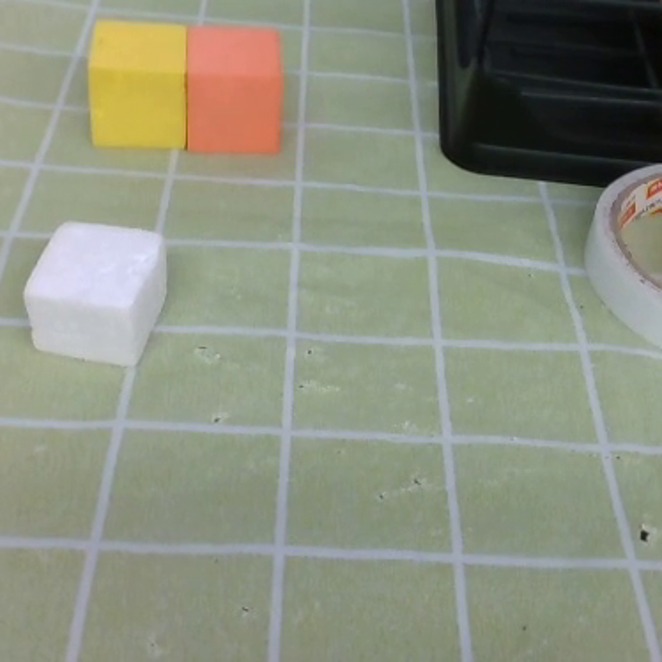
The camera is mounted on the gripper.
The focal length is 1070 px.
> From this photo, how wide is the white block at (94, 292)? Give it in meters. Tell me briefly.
The white block at (94, 292) is roughly 0.039 m across.
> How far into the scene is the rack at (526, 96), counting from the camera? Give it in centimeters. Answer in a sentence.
Looking through the camera, the rack at (526, 96) is about 37.9 cm away.
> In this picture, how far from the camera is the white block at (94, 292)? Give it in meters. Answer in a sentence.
In camera coordinates, the white block at (94, 292) has a depth of 0.291 m.
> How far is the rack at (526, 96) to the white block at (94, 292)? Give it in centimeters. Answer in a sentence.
A straight line from the rack at (526, 96) to the white block at (94, 292) would be 17.0 cm long.
